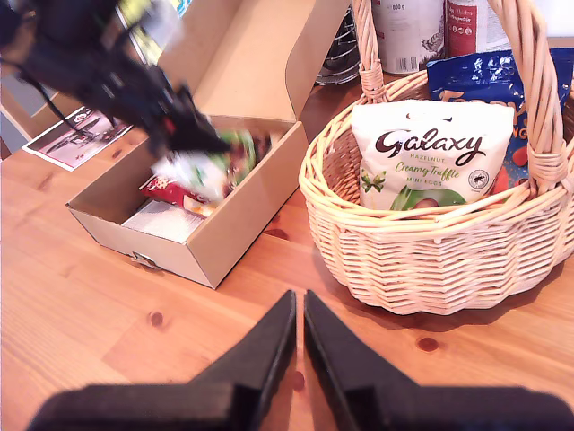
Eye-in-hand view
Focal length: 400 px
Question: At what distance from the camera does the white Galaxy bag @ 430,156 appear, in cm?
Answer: 30 centimetres

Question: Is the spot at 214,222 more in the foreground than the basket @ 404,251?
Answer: Nope

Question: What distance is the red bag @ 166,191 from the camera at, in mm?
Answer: 496 millimetres

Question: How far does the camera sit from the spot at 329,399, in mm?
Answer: 85 millimetres

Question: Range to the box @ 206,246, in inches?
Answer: 15 inches

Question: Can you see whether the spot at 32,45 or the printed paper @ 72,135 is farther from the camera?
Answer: The printed paper @ 72,135

